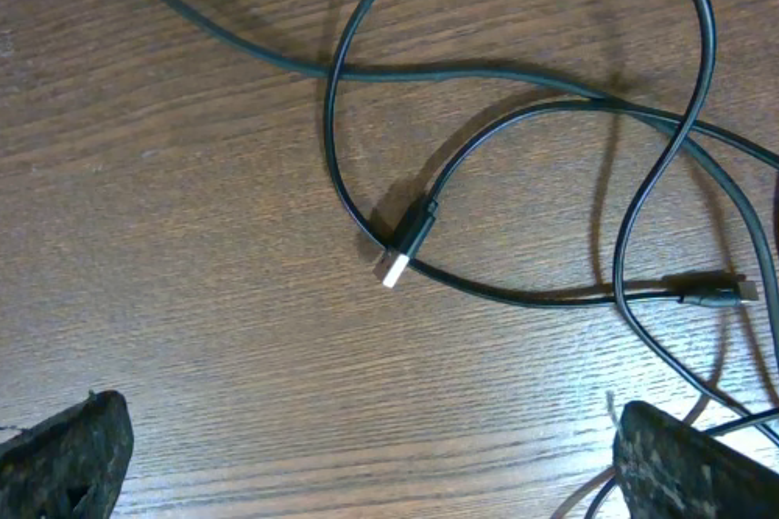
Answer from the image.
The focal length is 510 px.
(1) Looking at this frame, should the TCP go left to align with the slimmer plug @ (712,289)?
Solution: no
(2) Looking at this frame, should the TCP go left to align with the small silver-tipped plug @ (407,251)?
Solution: no
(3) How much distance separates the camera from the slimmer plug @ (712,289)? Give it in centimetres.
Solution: roughly 18.9 cm
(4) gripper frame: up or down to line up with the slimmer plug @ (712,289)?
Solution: down
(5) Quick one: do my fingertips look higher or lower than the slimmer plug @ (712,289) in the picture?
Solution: lower
